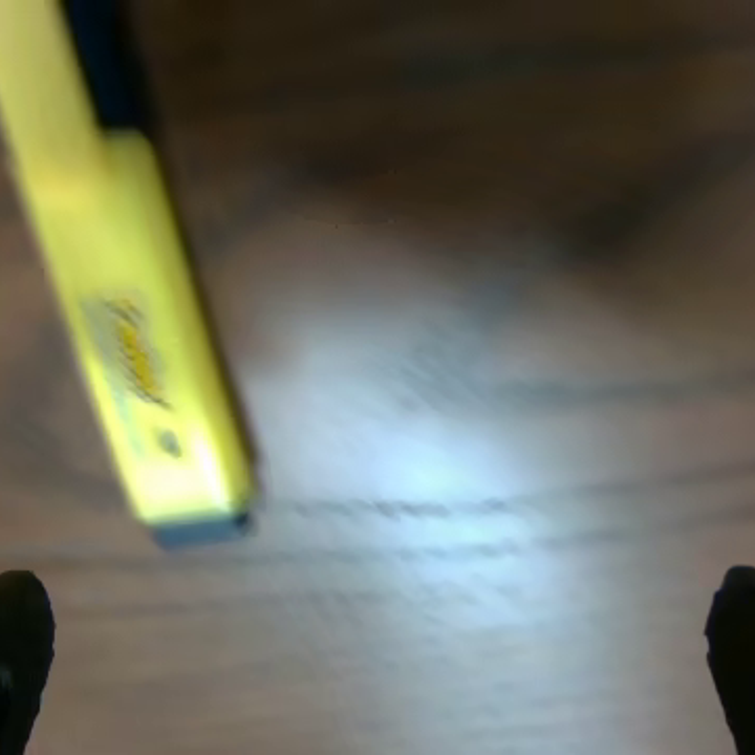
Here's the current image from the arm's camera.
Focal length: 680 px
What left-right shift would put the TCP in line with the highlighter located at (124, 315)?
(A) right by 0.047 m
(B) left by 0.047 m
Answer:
(B) left by 0.047 m
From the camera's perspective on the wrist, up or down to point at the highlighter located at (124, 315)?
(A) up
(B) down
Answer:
(A) up
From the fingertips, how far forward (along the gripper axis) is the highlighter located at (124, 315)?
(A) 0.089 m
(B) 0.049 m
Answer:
(B) 0.049 m
